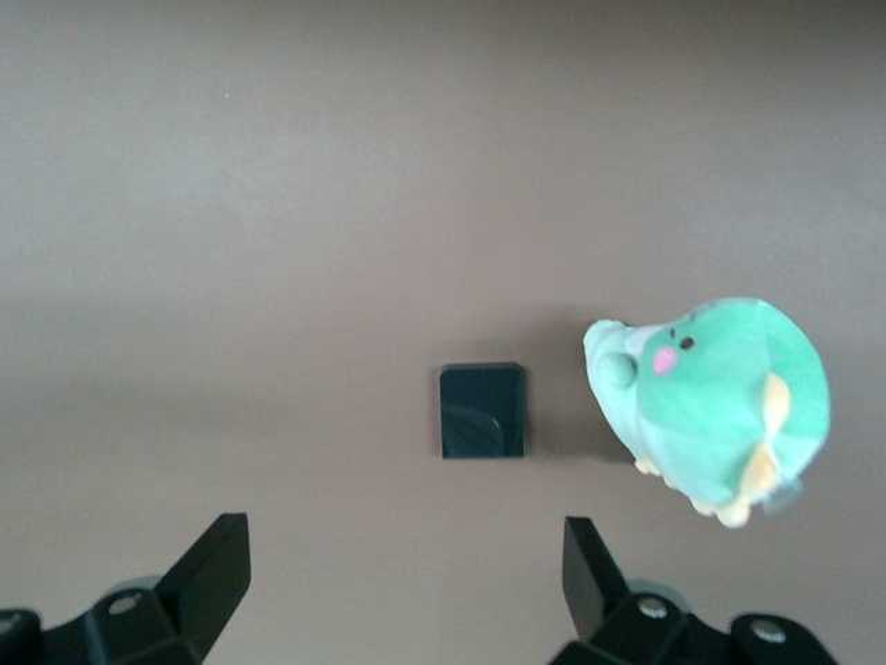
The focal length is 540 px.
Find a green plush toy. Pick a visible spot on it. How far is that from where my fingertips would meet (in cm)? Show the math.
Where the fingertips would meet: at (411, 529), depth ≈ 16.4 cm
Green plush toy: at (715, 395), depth ≈ 29.2 cm
Forward = object depth − fingertip depth = 29.2 − 16.4 = 12.8 cm
Right of the fingertips ≈ 15.8 cm
Down from the fingertips ≈ -2.6 cm
Distance = √(forward² + right² + down²) = √(12.8² + 15.8² + (-2.6)²) = 20.5 cm
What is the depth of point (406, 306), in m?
0.467
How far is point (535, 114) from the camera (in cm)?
43.8
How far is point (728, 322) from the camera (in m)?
0.301
